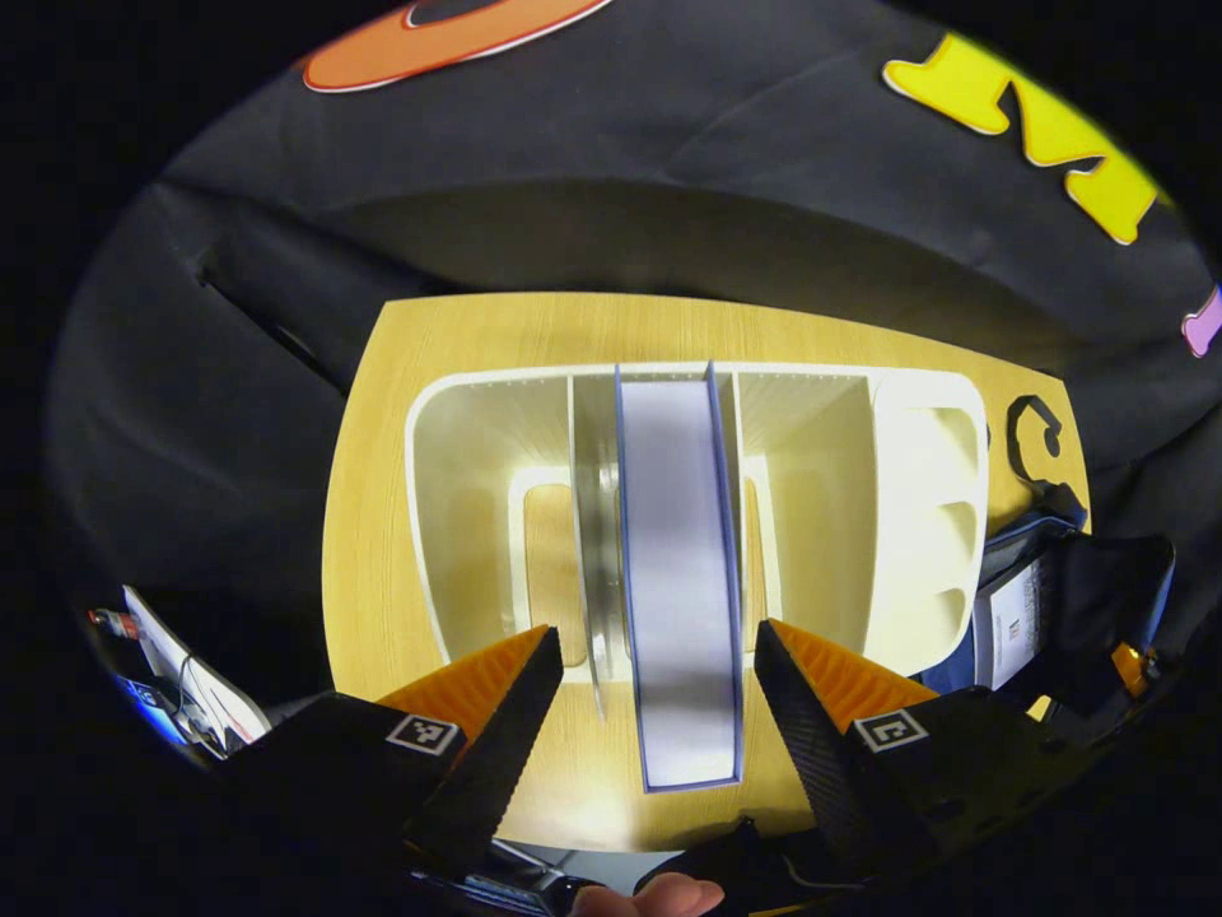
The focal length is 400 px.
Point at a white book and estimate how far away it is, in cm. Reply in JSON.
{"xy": [670, 434], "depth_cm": 12.4}
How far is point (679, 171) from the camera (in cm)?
22.5
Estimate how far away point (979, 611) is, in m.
0.302
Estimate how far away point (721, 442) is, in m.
0.123
